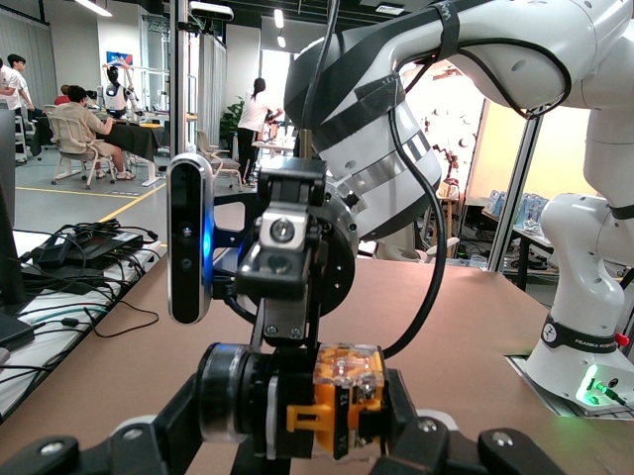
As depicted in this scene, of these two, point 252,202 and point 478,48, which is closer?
point 252,202

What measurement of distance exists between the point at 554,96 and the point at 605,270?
1.639 feet

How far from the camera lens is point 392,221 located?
0.341 m

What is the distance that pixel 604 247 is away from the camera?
69.3 cm

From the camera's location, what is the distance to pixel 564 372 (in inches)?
30.93

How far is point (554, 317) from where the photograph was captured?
2.621 ft

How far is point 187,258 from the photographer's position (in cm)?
23.2

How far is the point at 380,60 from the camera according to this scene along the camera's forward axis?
0.331 m

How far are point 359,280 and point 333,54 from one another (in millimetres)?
1019

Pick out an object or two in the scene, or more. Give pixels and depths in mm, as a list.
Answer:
- switch [337, 400]: 128 mm

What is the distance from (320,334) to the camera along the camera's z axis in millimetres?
932

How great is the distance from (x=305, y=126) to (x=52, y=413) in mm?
632

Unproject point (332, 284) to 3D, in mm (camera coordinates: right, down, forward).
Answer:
(7, 25, 224)

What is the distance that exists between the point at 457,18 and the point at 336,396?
37.0 cm

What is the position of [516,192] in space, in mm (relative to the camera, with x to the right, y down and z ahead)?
(732, -184, 1422)

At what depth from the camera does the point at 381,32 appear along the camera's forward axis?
1.100 ft

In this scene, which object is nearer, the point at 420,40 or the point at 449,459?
the point at 449,459

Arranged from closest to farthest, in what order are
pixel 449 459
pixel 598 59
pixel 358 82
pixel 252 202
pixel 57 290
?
pixel 449 459 < pixel 252 202 < pixel 358 82 < pixel 598 59 < pixel 57 290
